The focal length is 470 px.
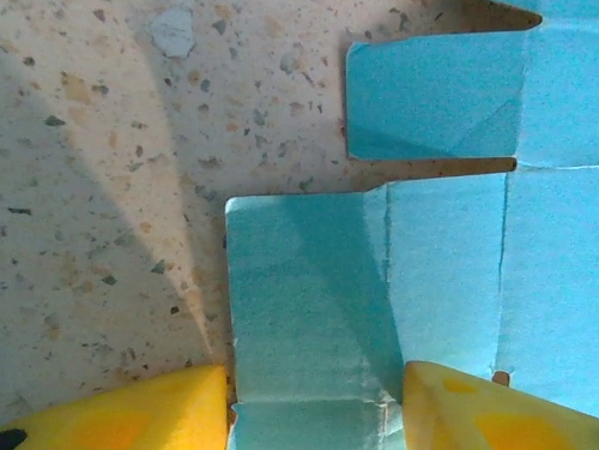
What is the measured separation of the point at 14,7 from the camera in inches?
2.69

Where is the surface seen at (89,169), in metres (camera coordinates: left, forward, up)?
(0.035, 0.077, 0.009)

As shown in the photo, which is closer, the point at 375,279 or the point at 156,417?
the point at 156,417

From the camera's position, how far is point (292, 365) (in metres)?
0.092

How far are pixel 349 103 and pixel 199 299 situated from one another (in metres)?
0.048

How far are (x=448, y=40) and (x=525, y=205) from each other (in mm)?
37

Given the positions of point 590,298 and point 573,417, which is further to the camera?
point 590,298

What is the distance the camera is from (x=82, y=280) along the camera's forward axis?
0.079 m

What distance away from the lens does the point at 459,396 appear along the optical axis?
0.074 meters

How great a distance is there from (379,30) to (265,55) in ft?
0.083

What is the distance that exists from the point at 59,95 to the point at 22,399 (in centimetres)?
5.1

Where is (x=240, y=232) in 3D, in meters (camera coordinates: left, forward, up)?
(0.011, 0.088, -0.001)

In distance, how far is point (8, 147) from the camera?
0.071 metres

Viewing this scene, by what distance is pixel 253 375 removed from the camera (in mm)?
92

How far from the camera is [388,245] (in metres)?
0.091

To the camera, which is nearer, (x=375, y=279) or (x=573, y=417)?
(x=573, y=417)

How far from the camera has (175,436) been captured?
0.065 m

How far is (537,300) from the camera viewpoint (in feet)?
0.321

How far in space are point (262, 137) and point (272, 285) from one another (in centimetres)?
2.8

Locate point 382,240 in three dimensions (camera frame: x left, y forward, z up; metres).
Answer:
(-0.016, 0.090, -0.003)
